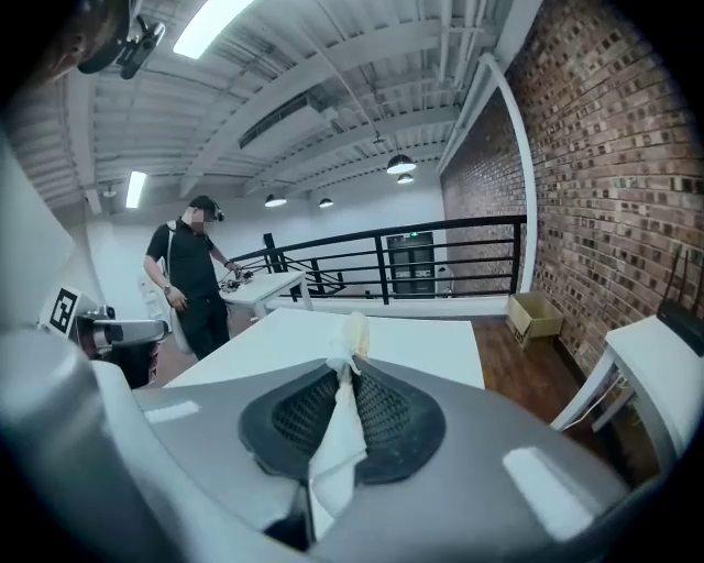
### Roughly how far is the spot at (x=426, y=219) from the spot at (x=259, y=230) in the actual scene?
456 centimeters

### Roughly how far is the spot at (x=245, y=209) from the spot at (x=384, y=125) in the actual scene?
352 centimeters

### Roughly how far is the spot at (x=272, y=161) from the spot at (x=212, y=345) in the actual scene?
356 centimeters

